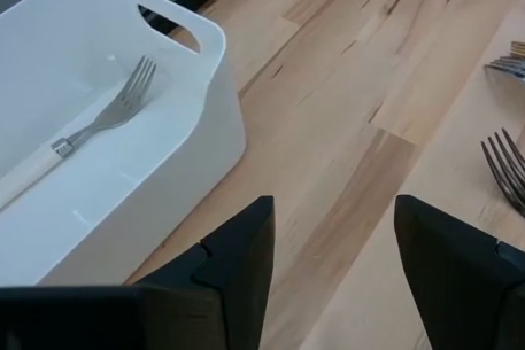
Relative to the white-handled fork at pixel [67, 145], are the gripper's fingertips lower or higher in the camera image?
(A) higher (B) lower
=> B
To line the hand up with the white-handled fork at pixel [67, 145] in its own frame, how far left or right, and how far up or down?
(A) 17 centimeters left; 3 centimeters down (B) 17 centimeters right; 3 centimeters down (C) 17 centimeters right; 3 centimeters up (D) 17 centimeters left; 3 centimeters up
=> A
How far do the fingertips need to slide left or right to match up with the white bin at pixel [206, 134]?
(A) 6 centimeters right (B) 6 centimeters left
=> B
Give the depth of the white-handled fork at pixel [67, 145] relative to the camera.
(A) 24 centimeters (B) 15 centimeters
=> A
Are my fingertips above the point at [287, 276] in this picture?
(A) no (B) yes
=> B
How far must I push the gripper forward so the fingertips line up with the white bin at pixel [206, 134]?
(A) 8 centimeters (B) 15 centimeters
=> A
